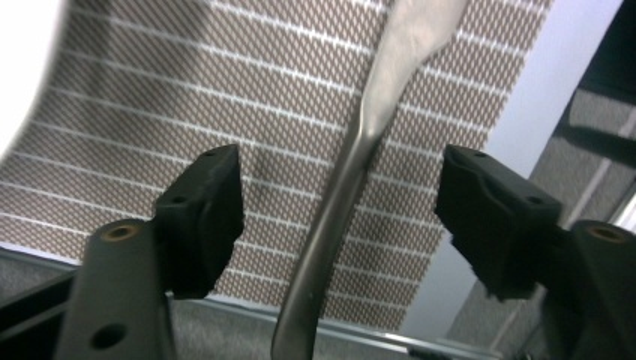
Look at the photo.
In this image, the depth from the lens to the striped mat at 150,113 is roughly 108mm.
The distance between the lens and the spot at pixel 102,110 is 108mm.
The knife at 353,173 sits 111mm from the camera.
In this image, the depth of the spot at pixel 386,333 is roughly 139mm.
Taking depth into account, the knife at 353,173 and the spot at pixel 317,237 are 27mm apart.
